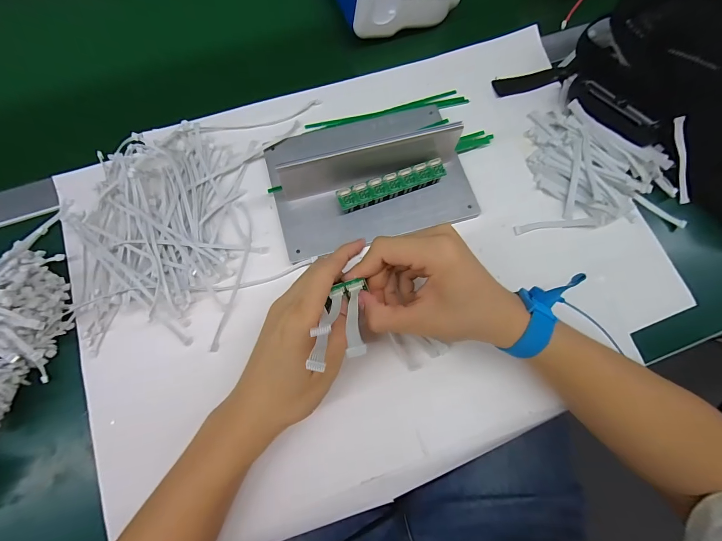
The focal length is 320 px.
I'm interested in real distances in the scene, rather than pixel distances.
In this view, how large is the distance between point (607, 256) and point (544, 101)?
0.196m

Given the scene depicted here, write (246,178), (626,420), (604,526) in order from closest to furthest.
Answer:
(626,420) < (246,178) < (604,526)

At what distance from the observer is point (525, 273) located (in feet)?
1.067

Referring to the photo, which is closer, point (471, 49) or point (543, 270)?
point (543, 270)

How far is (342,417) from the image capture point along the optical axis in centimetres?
29.6

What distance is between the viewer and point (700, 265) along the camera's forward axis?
13.93 inches

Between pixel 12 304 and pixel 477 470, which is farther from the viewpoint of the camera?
pixel 477 470

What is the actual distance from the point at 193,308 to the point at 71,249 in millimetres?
143

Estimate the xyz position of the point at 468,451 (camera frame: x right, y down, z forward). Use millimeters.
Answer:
(94, 158, 281)

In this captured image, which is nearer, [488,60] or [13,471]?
[13,471]

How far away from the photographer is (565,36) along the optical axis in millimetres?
438

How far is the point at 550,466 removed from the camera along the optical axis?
1.396 ft

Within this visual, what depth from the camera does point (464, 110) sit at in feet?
1.214

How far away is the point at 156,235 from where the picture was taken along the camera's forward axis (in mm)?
305

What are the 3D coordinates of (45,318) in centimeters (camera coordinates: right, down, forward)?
(-27.8, 4.2, 28.3)

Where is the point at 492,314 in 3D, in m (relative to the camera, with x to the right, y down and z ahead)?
(0.094, 0.032, 0.231)

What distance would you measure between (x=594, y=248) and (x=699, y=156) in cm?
14.6

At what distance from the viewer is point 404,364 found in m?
0.300

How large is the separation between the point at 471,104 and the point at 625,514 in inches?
32.94

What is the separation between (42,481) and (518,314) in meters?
0.412

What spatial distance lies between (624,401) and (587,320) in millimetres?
67

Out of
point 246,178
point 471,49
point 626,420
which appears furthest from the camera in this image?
point 471,49

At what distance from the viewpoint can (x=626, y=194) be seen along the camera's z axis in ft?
1.134
